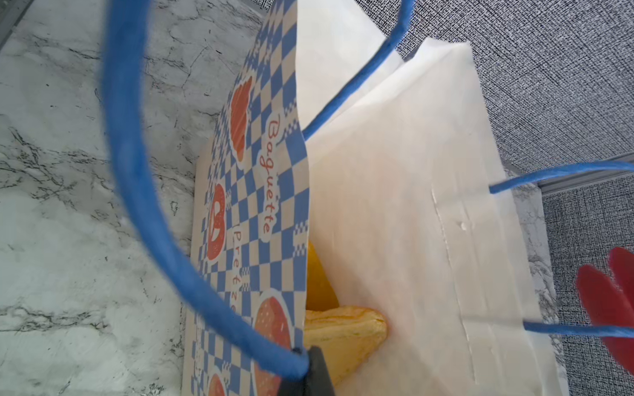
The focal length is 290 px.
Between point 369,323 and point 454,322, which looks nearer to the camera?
point 454,322

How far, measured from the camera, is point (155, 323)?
28.8 centimetres

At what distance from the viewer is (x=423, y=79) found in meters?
0.18

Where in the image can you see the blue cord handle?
(127, 117)

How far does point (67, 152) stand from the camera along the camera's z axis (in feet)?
0.92

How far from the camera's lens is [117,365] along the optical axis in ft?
0.86

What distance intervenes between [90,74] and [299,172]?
355 millimetres

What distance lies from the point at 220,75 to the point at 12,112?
229 millimetres

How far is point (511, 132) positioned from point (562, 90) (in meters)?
0.13

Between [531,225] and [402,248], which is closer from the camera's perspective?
[402,248]

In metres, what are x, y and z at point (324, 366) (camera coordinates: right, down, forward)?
(0.002, 0.044, 0.079)

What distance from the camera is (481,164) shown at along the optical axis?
171 millimetres

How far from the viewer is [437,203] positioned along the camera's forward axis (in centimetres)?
19.3

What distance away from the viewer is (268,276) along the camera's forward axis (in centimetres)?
10.2

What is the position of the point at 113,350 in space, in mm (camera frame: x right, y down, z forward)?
(-199, 140, 264)

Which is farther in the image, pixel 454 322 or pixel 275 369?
pixel 454 322

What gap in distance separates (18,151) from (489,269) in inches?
16.06

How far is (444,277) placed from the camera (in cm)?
19.3
